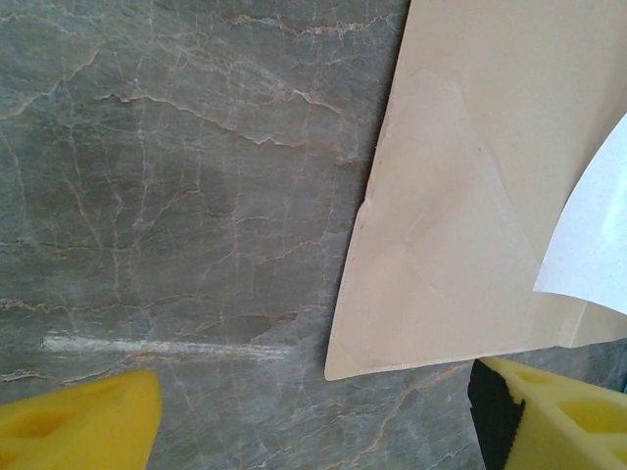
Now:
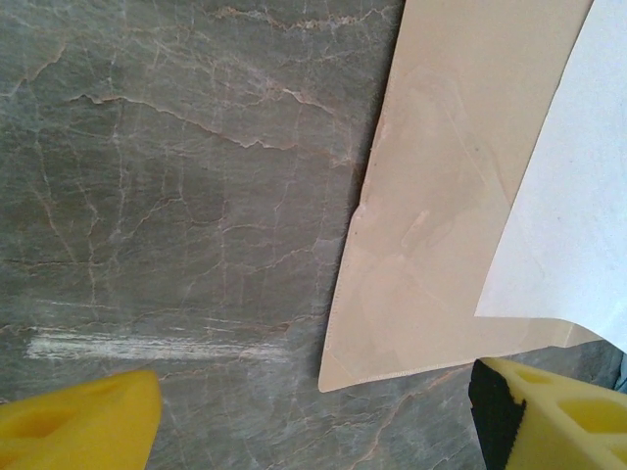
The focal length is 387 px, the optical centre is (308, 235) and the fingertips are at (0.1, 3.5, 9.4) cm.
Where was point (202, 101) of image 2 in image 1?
[219, 100]
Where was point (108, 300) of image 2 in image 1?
[130, 283]
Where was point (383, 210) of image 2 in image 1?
[388, 205]
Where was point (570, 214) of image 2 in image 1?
[571, 209]
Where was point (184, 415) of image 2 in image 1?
[197, 397]
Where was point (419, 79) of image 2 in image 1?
[422, 82]
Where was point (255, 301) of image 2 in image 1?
[265, 289]
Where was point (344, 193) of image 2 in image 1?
[350, 189]
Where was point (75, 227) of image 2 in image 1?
[102, 215]
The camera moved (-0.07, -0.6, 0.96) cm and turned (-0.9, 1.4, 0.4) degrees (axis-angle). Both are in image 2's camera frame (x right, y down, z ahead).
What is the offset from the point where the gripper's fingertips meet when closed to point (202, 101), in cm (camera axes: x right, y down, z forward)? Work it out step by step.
Match in image 1: (219, 100)
Lens distortion: small
Without the rotation = (219, 100) rotated by (0.9, -1.4, -0.4) degrees = (207, 93)
Parallax in y = 93 - 101 = -8 px, too small to triangulate
Depth ≈ 13.0 cm
Right of the camera = (x - centre x) × depth / focal length = (202 - 308) × 13.0 / 387 = -3.6 cm
Down from the camera = (y - centre y) × depth / focal length = (101 - 235) × 13.0 / 387 = -4.5 cm
Offset = (right, down, depth) - fingertips = (-3.6, -4.5, 13.0) - (0.1, 3.5, 9.4) = (-3.7, -8.0, 3.6) cm
Between the fingers? no
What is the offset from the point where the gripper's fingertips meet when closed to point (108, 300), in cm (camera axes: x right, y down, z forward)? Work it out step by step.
Match in image 1: (130, 283)
Lens distortion: small
Without the rotation = (130, 283) rotated by (0.9, -1.4, -0.4) degrees = (119, 279)
Parallax in y = 279 - 300 = -21 px
Pixels from centre = 279 - 235 = 44 px
Depth = (focal length × move down - pixels from centre × move ahead) / parallax = (387 × (-0.6) - 44 × 0.96) / (-21) = (-232.2 - 42.24) / (-21) = -274.44 / (-21) = 13.1 cm
Right of the camera = (x - centre x) × depth / focal length = (108 - 308) × 13.1 / 387 = -6.8 cm
Down from the camera = (y - centre y) × depth / focal length = (300 - 235) × 13.1 / 387 = 2.2 cm
Offset = (right, down, depth) - fingertips = (-6.8, 2.2, 13.1) - (0.1, 3.5, 9.4) = (-6.9, -1.3, 3.7) cm
Between the fingers? no
